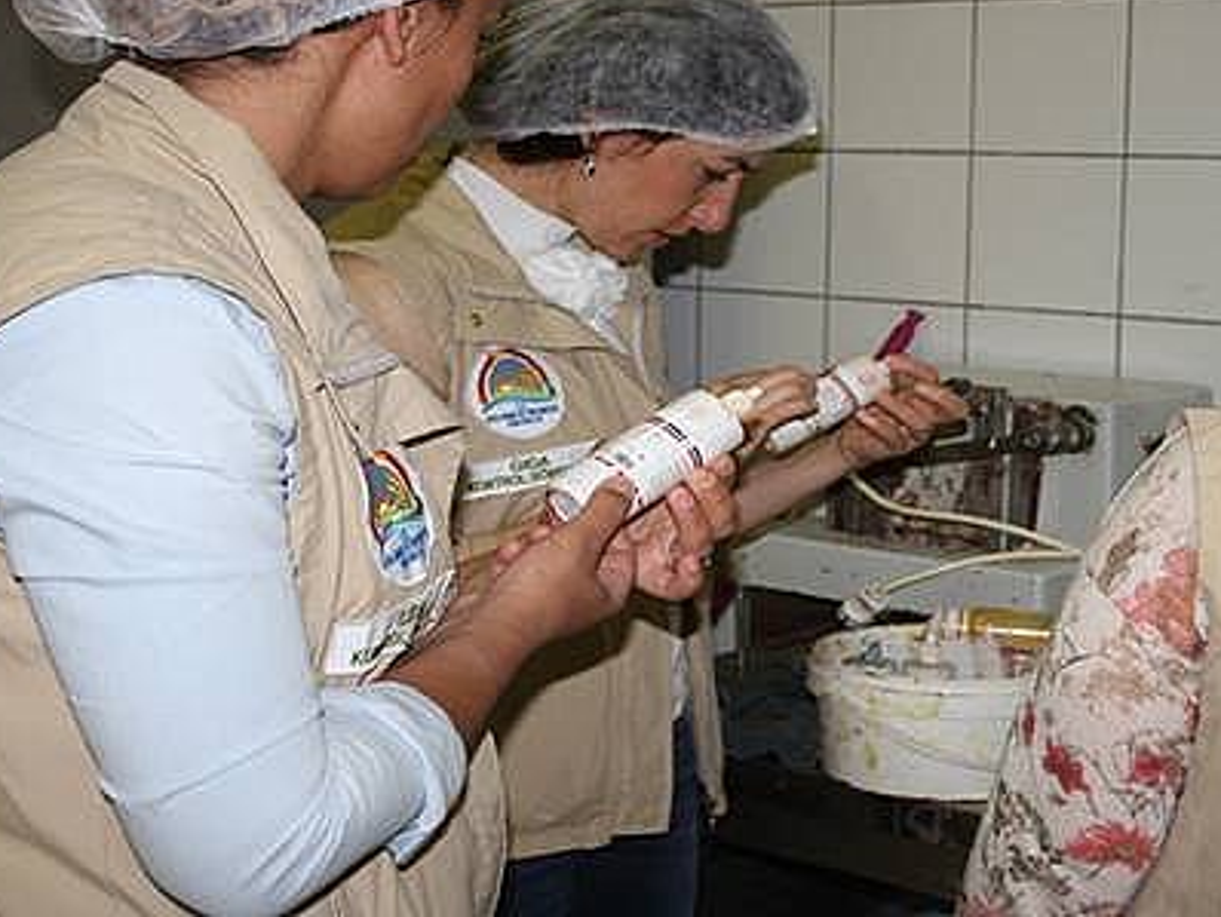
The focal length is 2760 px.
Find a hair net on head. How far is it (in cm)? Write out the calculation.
Pixel: (642, 69)
Endpoints: (477, 65), (805, 72)
Size in the image = sqrt((805 - 477)^2 + (72 - 65)^2) = 328 px
Physical size: about 26.7 cm
Distance from the camera = focal length * physical size / size in the image = 2760 * 26.7 / 328 = 224.7 cm
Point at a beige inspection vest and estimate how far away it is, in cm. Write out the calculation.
Pixel: (510, 461)
Endpoints: (443, 179), (633, 829)
Size in the image = sqrt((633 - 443)^2 + (829 - 179)^2) = 677 px
Physical size: about 52.8 cm
Distance from the camera = focal length * physical size / size in the image = 2760 * 52.8 / 677 = 215.3 cm
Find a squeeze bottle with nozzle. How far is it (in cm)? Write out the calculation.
Pixel: (658, 449)
Endpoints: (553, 504), (759, 394)
Size in the image = sqrt((759 - 553)^2 + (504 - 394)^2) = 234 px
Physical size: about 15.8 cm
Distance from the camera = focal length * physical size / size in the image = 2760 * 15.8 / 234 = 186.4 cm
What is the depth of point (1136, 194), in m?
2.572
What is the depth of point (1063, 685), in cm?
185.3
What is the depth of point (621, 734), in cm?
217.5
